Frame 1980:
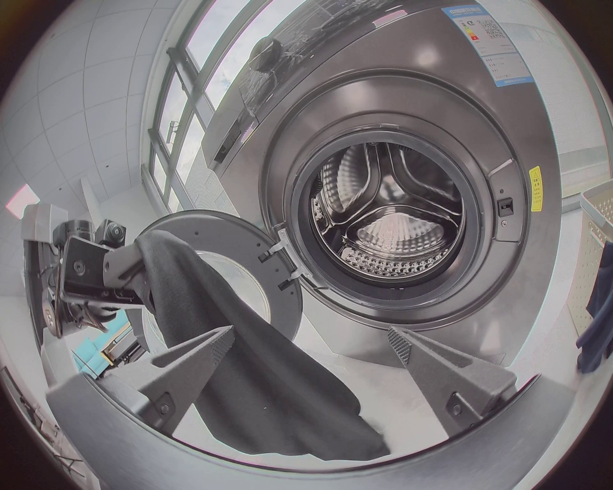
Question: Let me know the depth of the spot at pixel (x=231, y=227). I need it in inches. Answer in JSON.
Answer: {"estimate_in": 12.4}

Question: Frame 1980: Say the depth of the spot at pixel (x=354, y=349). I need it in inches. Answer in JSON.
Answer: {"estimate_in": 18.6}

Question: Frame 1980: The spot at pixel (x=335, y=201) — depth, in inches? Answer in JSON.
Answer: {"estimate_in": 23.5}

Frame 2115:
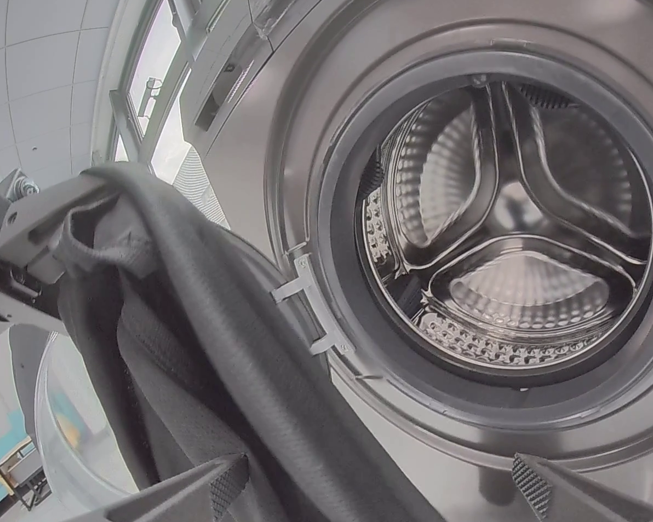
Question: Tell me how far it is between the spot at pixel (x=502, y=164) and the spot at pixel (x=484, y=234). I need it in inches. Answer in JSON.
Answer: {"estimate_in": 4.9}

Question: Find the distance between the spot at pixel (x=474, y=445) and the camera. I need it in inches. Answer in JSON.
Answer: {"estimate_in": 9.9}

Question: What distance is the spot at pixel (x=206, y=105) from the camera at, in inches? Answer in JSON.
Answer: {"estimate_in": 13.2}

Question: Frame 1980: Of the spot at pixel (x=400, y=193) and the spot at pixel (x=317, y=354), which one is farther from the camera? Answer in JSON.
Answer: {"estimate": "spot at pixel (x=317, y=354)"}

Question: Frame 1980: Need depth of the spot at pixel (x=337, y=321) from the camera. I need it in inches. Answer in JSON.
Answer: {"estimate_in": 16.8}

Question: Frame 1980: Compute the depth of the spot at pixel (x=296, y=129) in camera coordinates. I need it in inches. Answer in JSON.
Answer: {"estimate_in": 8.8}

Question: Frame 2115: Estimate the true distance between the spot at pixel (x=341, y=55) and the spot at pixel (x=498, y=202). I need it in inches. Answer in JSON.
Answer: {"estimate_in": 13.2}

